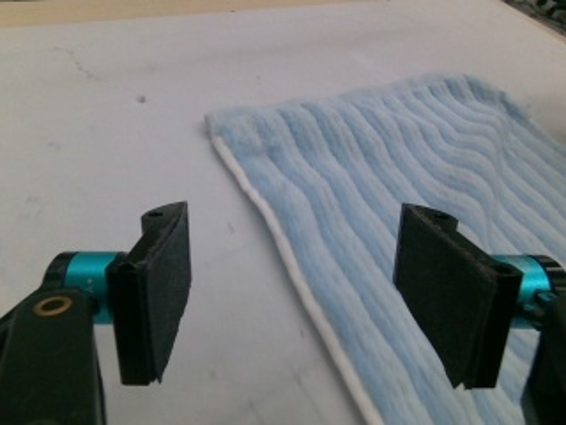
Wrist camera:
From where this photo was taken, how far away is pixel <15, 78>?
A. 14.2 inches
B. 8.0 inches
B. 8.0 inches
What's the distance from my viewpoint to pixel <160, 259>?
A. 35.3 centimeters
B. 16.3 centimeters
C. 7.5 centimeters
C. 7.5 centimeters
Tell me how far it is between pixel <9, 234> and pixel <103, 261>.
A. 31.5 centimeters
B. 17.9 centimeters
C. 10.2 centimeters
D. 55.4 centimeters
C. 10.2 centimeters
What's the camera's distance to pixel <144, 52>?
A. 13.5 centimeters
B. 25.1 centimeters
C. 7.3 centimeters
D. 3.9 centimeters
B. 25.1 centimeters
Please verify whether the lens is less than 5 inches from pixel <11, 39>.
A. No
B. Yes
A. No
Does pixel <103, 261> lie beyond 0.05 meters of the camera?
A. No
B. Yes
B. Yes
